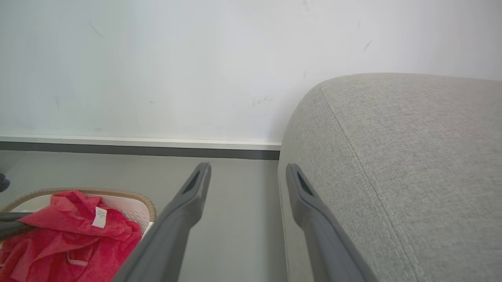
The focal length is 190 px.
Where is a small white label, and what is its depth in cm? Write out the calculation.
Position in the image: (99, 217)
Opposite edges: (98, 227), (102, 208)
Size in pixels = √((102 - 98)² + (227 - 208)²) = 19 px
True size ≈ 3.2 cm
Distance from the camera = focal length × true size / size in pixels = 190 × 3.2 / 19 = 32.0 cm
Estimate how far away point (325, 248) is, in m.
0.062
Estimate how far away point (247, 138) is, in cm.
57.9
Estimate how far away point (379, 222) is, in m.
0.143
